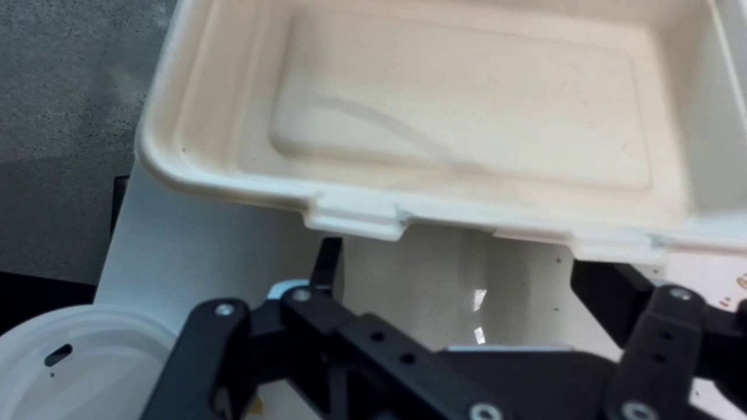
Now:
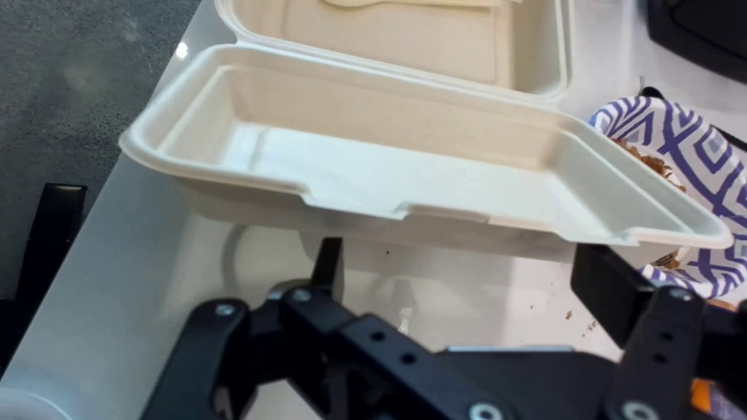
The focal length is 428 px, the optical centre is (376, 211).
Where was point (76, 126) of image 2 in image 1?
[131, 120]
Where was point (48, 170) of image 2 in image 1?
[115, 167]
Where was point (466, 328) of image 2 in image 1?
[628, 186]
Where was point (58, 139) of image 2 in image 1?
[117, 136]
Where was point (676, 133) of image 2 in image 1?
out of view
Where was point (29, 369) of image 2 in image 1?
[121, 291]
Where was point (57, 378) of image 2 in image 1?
[153, 298]
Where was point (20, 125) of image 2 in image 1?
[81, 129]
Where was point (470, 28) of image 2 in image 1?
out of view
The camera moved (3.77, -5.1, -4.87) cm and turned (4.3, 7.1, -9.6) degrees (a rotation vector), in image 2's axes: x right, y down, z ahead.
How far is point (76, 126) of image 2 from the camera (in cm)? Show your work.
In image 1: (131, 120)
Lens distortion: small
Corrected for the turn = (131, 120) rotated by (-4.3, -7.1, 9.6) degrees = (78, 101)
Disparity in y = 101 − 126 = -25 px
Pixels from centre = 101 − 211 = -110 px
Depth = (focal length × move down − pixels from centre × move ahead) ÷ disparity = (428 × (-5.1) − (-110) × (-4.87)) ÷ (-25) = (-2182.8 − 535.7) ÷ (-25) = -2718.5 ÷ (-25) = 108.7 cm
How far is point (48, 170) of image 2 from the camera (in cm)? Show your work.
In image 1: (115, 167)
Lens distortion: small
Corrected for the turn = (115, 167) rotated by (-4.3, -7.1, 9.6) degrees = (49, 146)
Disparity in y = 146 − 170 = -24 px
Pixels from centre = 146 − 211 = -65 px
Depth = (focal length × move down − pixels from centre × move ahead) ÷ disparity = (428 × (-5.1) − (-65) × (-4.87)) ÷ (-24) = (-2182.8 − 316.55) ÷ (-24) = -2499.35 ÷ (-24) = 104.1 cm
